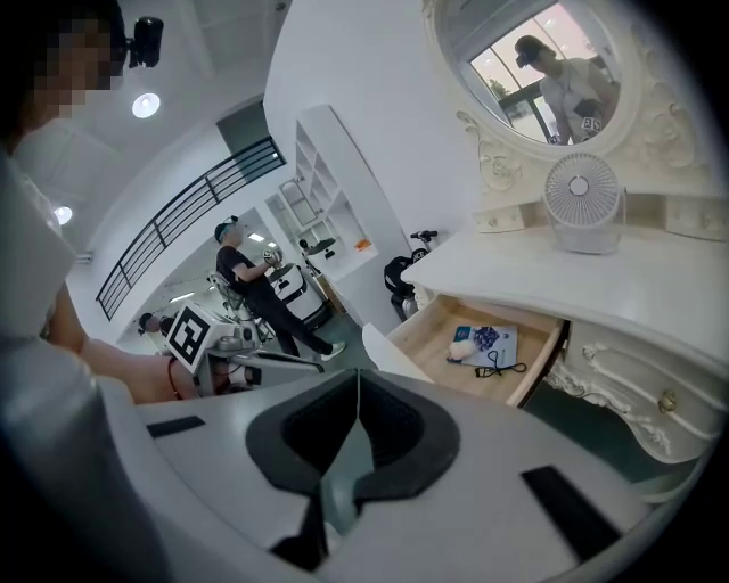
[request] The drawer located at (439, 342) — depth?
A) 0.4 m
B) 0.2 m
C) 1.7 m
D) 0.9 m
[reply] A
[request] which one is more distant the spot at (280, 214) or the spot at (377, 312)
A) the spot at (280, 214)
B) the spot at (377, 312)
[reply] A
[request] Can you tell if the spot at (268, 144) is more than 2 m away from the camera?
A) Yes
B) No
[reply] A
